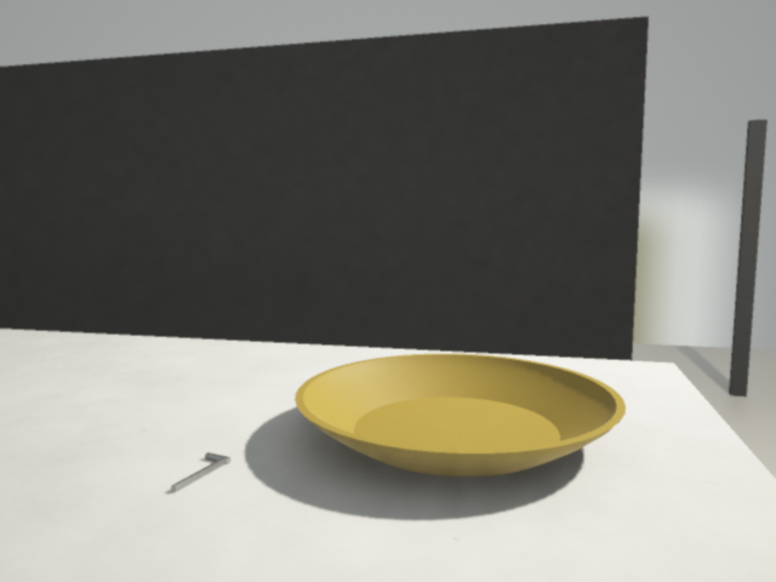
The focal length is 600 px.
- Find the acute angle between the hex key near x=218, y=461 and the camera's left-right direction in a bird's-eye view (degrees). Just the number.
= 65
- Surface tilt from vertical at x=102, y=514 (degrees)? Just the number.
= 90
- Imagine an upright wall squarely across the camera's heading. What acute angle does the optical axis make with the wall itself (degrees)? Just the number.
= 83
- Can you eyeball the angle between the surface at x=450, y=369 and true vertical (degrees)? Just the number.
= 50
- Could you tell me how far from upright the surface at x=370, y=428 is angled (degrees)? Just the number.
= 90
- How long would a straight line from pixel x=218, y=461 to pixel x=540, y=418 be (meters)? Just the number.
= 0.19
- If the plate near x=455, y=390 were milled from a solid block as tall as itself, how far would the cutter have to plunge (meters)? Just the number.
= 0.02
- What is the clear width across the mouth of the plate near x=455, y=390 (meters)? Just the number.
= 0.18
